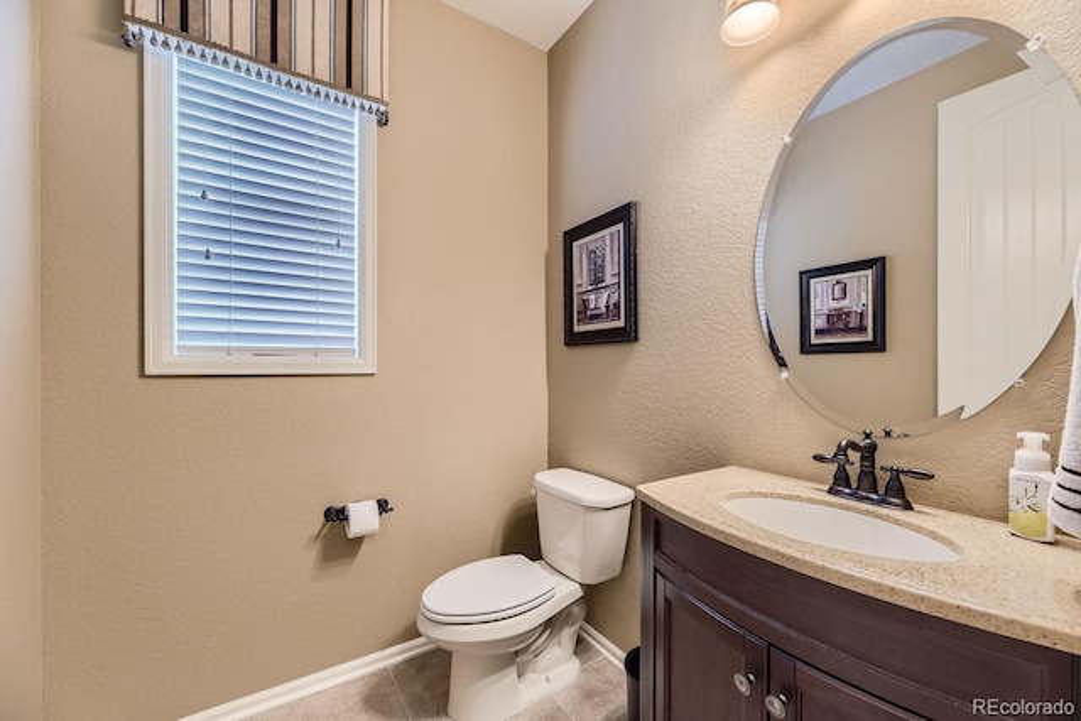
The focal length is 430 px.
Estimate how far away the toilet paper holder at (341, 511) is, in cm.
163.7
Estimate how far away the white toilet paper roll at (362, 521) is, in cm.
162.2
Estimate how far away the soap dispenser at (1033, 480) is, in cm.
74.9
